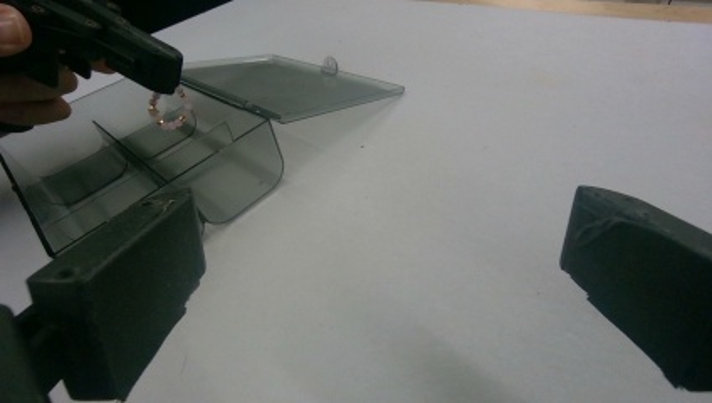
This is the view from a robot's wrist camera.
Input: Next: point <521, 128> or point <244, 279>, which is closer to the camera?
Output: point <244, 279>
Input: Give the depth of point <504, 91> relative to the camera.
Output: 27.4 cm
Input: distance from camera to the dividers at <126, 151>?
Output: 28.1 cm
